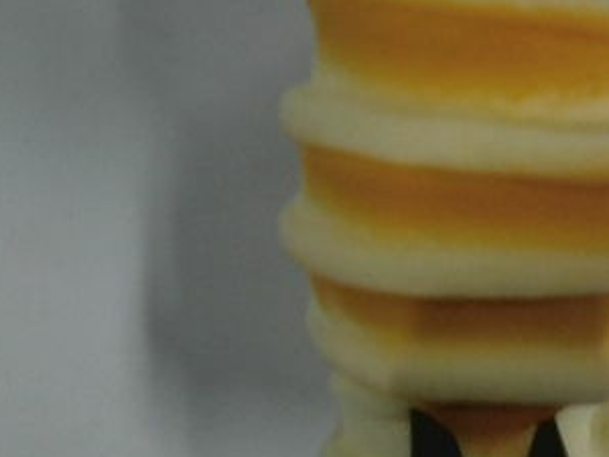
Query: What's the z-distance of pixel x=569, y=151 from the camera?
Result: Roughly 11.7 centimeters
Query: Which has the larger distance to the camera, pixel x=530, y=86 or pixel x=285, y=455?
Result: Pixel x=285, y=455
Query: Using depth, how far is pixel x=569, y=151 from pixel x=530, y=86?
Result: Roughly 1.0 centimeters
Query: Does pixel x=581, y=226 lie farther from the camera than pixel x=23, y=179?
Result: No
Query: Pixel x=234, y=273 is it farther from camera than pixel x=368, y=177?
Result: Yes
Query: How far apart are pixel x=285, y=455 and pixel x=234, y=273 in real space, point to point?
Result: Roughly 5.2 centimeters
